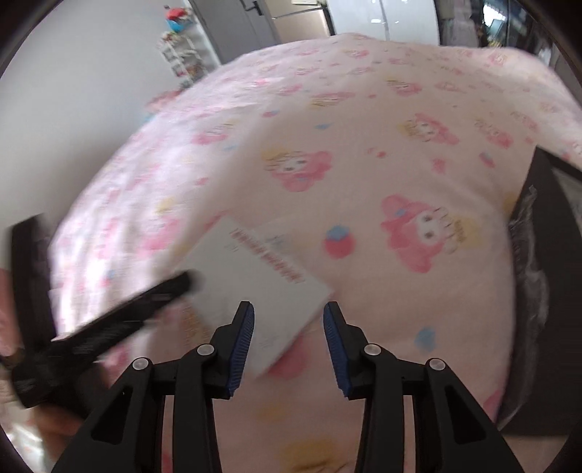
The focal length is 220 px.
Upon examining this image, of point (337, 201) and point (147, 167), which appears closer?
point (337, 201)

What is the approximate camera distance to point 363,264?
18.0 centimetres

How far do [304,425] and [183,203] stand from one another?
288 millimetres

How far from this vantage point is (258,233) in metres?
0.221

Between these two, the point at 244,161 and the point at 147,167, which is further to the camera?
the point at 147,167

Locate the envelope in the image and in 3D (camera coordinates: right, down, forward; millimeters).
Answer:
(255, 277), at (-29, 26, 198)

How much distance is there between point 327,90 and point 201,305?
462mm

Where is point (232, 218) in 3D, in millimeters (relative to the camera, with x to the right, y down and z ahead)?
(-60, -33, 239)

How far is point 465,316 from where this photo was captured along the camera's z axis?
0.429 feet

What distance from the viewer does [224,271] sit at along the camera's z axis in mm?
209

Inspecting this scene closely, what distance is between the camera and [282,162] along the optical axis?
0.276 metres

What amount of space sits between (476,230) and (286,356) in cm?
21.5

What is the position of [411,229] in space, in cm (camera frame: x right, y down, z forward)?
(11.4, -1.8, 18.4)

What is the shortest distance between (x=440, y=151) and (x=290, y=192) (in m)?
0.211

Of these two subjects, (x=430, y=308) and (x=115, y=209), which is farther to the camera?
(x=115, y=209)

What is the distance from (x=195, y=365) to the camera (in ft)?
0.216

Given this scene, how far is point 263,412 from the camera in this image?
0.137m

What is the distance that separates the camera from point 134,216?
306mm
